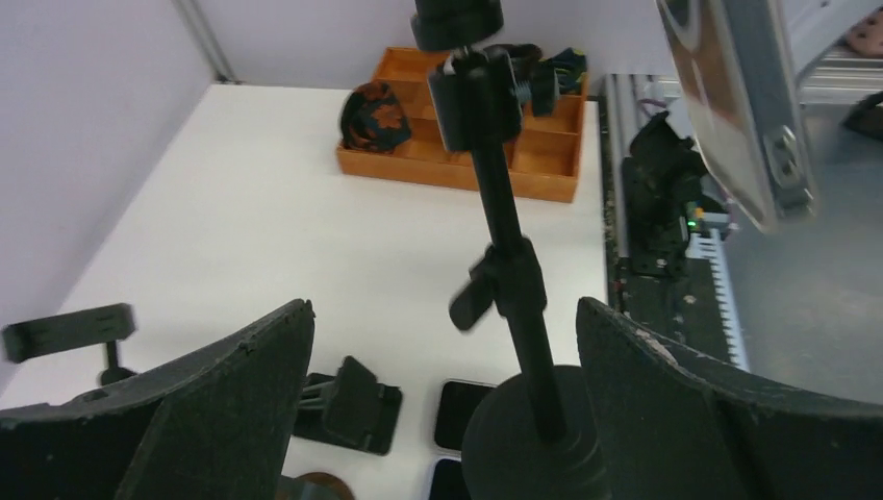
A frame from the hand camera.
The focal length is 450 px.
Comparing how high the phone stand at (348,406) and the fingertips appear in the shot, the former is lower.
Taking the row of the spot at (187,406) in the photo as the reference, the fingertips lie above it.
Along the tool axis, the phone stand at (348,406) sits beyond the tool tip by 7.4 centimeters.
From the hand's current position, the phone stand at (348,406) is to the left.
